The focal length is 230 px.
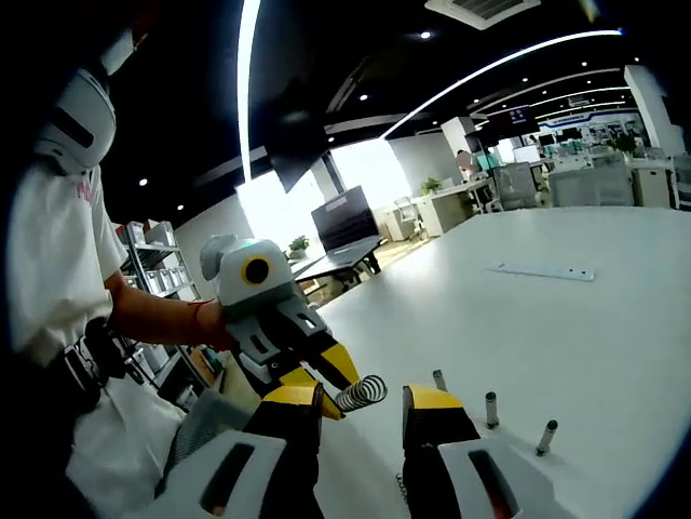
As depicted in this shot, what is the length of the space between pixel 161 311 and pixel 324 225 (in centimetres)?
92.4

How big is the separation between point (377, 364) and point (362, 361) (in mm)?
39

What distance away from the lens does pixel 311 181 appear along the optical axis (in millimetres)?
4153

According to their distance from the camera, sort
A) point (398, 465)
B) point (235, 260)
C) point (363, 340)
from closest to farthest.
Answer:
point (235, 260)
point (398, 465)
point (363, 340)

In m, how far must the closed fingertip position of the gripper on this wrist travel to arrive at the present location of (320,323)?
0.081

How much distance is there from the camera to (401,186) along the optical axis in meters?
4.867

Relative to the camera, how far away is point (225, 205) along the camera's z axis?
3.533 m

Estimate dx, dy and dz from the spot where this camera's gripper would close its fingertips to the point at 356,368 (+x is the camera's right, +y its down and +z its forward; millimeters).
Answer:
(-4, 112, 286)

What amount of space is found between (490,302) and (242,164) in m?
3.840

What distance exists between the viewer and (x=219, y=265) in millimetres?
182

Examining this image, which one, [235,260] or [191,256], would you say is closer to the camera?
[235,260]

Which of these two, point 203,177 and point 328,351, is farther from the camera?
point 203,177

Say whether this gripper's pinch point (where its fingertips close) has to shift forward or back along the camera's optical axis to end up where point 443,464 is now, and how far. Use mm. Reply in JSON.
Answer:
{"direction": "back", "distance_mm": 78}

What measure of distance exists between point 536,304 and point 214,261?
0.484 meters

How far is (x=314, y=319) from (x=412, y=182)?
541.3 cm

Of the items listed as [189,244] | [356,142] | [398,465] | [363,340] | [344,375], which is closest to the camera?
[344,375]

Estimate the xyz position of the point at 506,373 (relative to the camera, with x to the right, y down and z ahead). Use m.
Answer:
(0.203, 0.131, 0.242)

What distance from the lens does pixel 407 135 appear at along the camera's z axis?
16.207ft

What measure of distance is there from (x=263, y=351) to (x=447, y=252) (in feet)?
2.491

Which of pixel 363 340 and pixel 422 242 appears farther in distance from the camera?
pixel 422 242

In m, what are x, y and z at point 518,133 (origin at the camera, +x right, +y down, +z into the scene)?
(1.864, -1.644, 1.754)

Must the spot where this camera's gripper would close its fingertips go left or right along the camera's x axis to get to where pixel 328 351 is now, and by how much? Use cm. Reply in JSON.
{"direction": "left", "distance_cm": 2.5}

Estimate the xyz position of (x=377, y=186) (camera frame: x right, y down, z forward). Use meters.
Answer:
(0.450, -1.949, 4.692)

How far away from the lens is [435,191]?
13.667 feet

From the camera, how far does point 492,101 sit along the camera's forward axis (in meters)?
3.633

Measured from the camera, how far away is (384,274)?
0.862 m

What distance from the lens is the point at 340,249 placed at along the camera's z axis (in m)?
1.095
